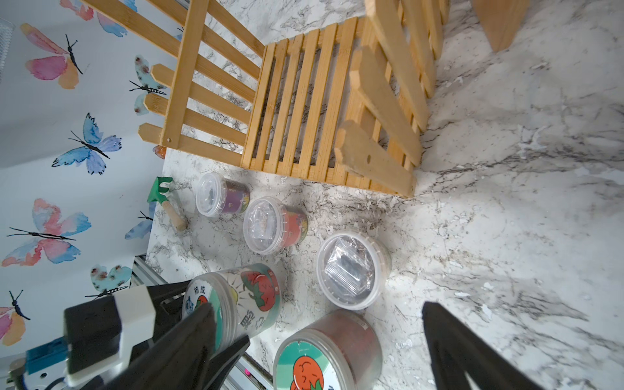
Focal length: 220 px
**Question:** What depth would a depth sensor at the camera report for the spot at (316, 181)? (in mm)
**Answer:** 297 mm

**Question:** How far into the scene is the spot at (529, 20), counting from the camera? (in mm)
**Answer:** 205 mm

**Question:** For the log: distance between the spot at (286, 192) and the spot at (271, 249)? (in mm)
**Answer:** 107 mm

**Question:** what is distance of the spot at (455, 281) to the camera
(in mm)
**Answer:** 215 mm

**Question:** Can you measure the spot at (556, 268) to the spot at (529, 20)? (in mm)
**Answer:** 211 mm

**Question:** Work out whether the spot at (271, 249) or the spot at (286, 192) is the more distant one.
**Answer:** The spot at (286, 192)

